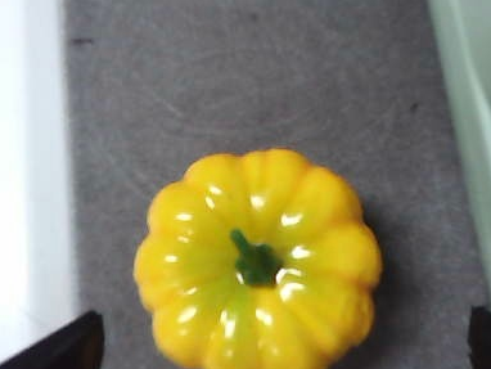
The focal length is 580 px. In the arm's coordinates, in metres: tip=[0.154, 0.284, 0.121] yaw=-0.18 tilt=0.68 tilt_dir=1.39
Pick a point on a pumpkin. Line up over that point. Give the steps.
Pumpkin: at (257, 270)
Where the gripper would land: (288, 341)
Gap right in the picture ~ -0.009 m
Gap up in the picture ~ 0.020 m
Picture right, in the arm's axes = (cos(yaw), sin(yaw)) = (cos(-0.18), sin(-0.18)) = (0.984, -0.179)
Picture up, in the arm's axes = (-sin(yaw), cos(yaw)) = (0.179, 0.984)
Move = gap right * picture right + gap up * picture up = -0.009 * (0.984, -0.179) + 0.020 * (0.179, 0.984) = (-0.005, 0.021) m
New position = tip + move = (0.154, 0.284) + (-0.005, 0.021) = (0.149, 0.305) m
Distance to move = sqrt((-0.005)**2 + 0.021**2) = 0.022 m
Lined up to begin with (within 0.02 m)? 0.022 >= 0.02, so no
